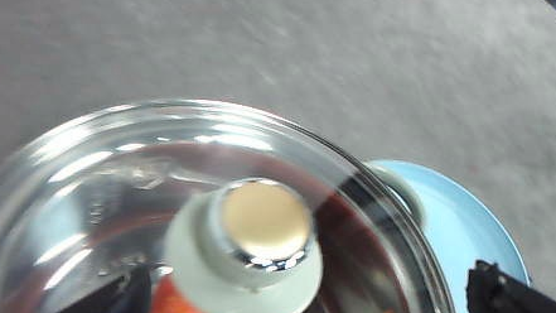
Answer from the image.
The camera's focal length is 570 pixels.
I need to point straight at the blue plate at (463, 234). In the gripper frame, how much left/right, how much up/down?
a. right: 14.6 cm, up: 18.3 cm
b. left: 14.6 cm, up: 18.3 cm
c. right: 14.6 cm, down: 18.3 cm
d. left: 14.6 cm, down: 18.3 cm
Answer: c. right: 14.6 cm, down: 18.3 cm
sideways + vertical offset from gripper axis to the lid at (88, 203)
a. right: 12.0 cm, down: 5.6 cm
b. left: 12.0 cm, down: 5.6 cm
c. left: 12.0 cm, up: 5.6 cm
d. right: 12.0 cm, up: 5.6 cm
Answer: b. left: 12.0 cm, down: 5.6 cm
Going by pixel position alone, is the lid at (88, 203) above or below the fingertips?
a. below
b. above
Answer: b. above
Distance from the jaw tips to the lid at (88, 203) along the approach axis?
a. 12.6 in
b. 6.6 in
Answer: b. 6.6 in
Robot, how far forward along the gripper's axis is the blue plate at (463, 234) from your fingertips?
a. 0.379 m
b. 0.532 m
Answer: a. 0.379 m
